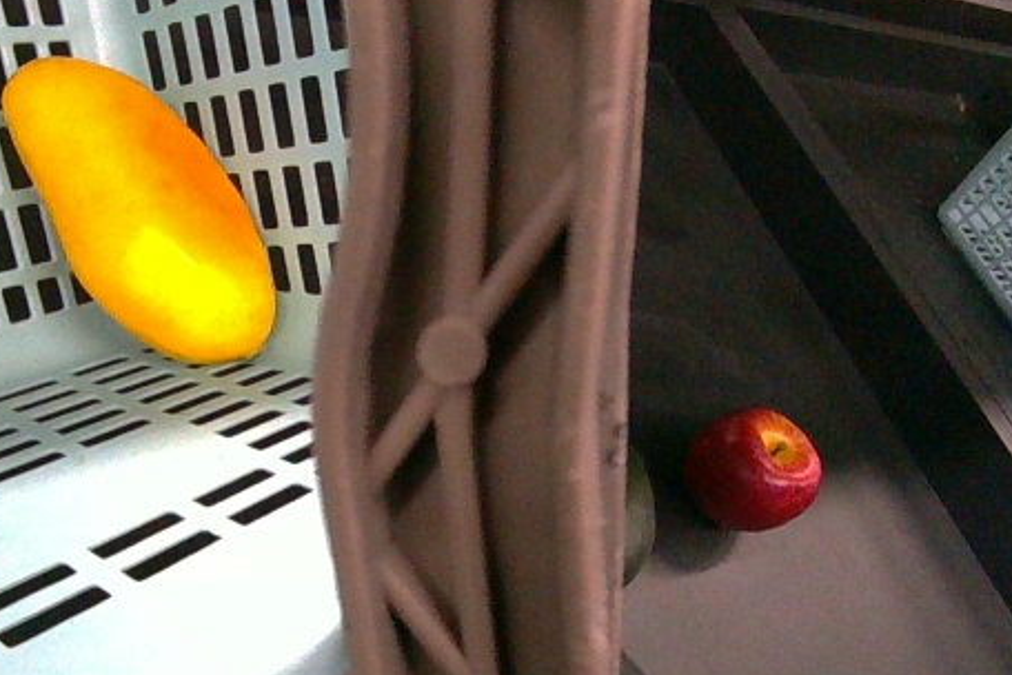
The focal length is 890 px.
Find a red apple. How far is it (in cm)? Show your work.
Position in the image: (755, 467)
Opposite edges: (695, 499), (808, 442)
Size in pixels = √((808 - 695)² + (499 - 442)²) = 127 px
True size ≈ 8.0 cm
Depth = focal length · true size / size in pixels = 890 · 8.0 / 127 = 56.1 cm
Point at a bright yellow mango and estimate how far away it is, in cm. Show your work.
Position in the image: (163, 245)
Opposite edges: (64, 245), (223, 170)
Size in pixels = √((223 - 64)² + (245 - 170)²) = 176 px
True size ≈ 5.9 cm
Depth = focal length · true size / size in pixels = 890 · 5.9 / 176 = 29.8 cm
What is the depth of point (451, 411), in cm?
6.5
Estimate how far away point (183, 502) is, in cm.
22.5
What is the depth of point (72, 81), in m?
0.291
